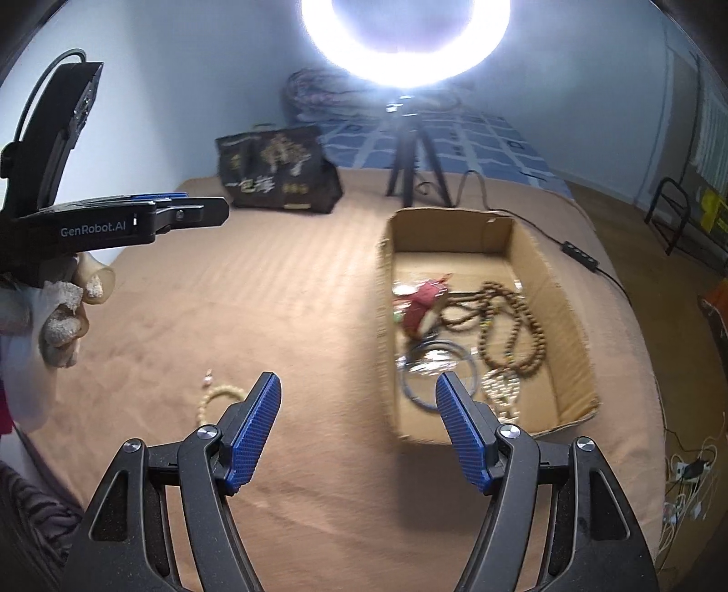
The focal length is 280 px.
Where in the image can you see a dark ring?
[437, 374]

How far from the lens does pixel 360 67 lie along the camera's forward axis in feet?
0.89

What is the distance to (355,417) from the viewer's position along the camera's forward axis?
226 mm

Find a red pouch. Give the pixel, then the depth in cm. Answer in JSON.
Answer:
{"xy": [423, 303], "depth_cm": 23.0}

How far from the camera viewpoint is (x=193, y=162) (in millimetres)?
622

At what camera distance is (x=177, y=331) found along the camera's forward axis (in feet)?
0.99

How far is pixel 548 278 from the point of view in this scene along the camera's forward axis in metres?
0.24

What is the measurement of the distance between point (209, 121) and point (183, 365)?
0.76m

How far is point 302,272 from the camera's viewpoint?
35.2cm

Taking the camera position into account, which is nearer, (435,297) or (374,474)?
(374,474)

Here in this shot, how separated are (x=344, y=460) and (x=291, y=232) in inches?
13.10

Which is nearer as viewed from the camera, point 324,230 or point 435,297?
point 435,297

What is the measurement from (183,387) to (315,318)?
0.560ft

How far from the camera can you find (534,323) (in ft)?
0.83

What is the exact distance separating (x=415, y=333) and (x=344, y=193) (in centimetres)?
33.2

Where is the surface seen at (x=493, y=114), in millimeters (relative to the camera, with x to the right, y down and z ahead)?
(737, -1030, 1144)

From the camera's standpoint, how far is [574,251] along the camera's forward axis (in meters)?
0.33

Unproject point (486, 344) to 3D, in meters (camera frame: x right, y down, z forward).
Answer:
(0.127, 0.042, 0.256)

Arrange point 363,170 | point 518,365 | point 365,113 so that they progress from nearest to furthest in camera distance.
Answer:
point 518,365, point 363,170, point 365,113
